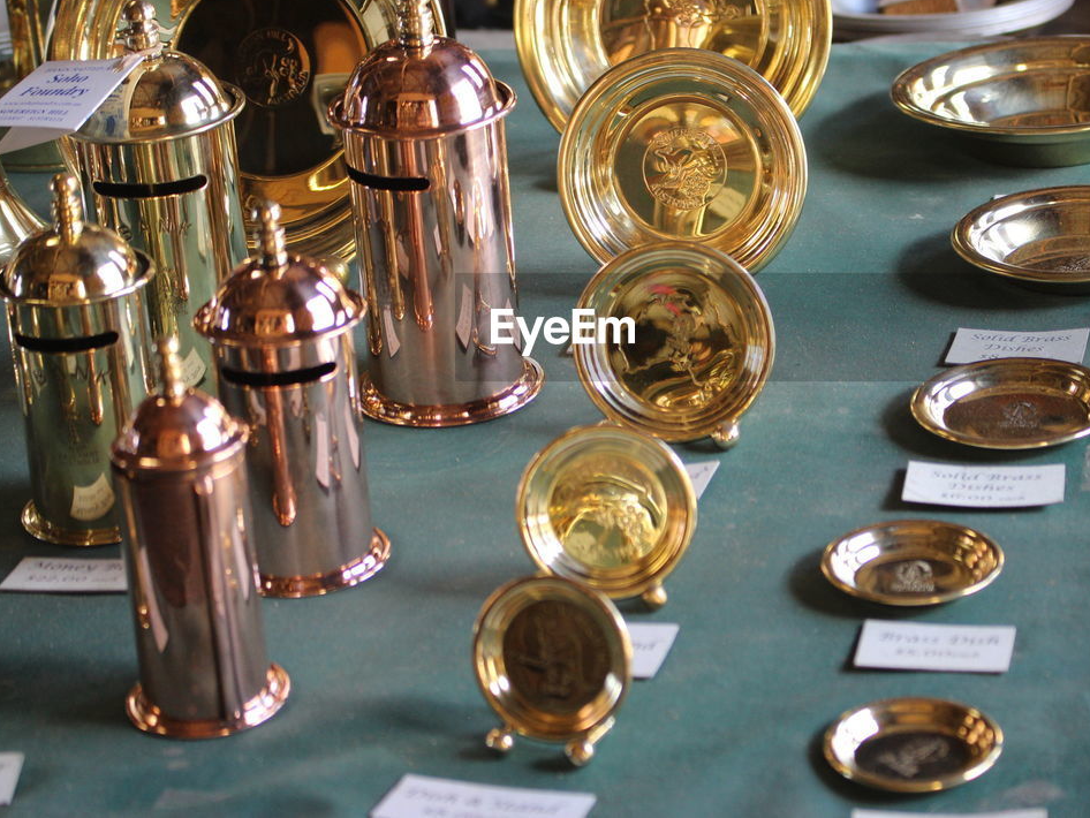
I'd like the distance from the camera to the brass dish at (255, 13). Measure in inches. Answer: Depth: 42.4 inches.
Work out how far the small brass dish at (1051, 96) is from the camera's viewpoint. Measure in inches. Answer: The depth is 49.2 inches.
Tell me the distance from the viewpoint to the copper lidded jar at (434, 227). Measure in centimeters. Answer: Around 94.1 centimeters.
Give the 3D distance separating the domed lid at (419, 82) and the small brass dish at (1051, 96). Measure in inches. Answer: Around 17.0 inches, point to point.
